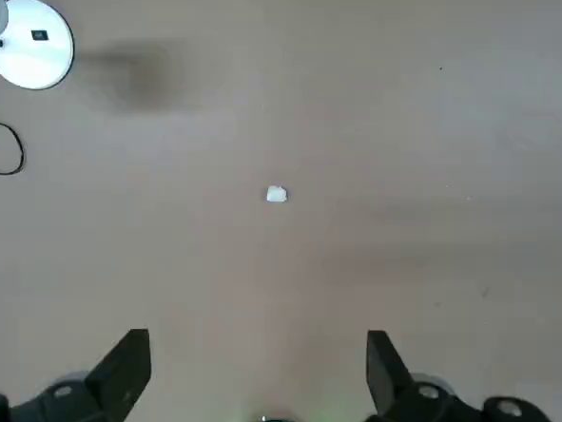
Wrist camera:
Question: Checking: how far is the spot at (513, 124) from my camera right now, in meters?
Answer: approx. 0.612 m

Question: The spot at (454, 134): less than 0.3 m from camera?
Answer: no

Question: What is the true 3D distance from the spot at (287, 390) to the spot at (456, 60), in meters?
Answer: approx. 0.655 m

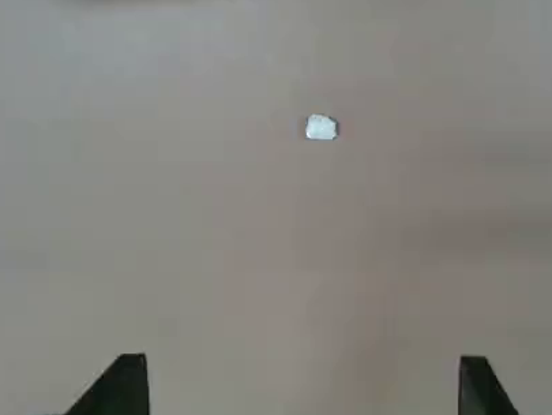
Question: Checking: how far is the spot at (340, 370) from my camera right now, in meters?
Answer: approx. 0.674 m

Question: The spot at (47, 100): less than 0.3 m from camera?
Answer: no

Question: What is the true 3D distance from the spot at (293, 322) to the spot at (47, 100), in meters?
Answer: approx. 0.394 m

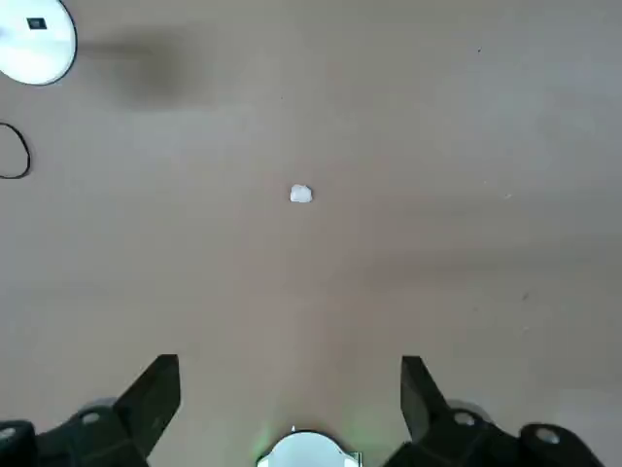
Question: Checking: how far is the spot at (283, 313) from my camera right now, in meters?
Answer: approx. 0.653 m

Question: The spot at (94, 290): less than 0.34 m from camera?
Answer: no

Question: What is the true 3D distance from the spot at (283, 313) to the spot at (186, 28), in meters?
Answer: approx. 0.475 m

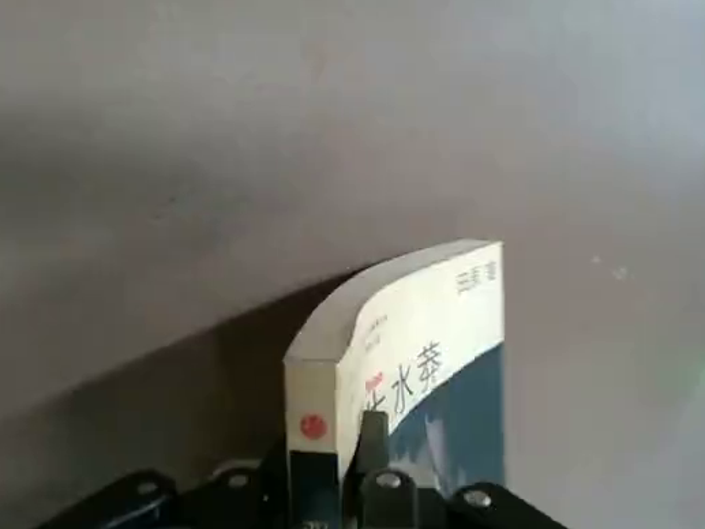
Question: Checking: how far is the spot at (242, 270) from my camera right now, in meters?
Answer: approx. 0.182 m

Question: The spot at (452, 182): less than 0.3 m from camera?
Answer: yes

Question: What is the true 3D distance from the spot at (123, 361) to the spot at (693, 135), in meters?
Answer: approx. 0.501 m

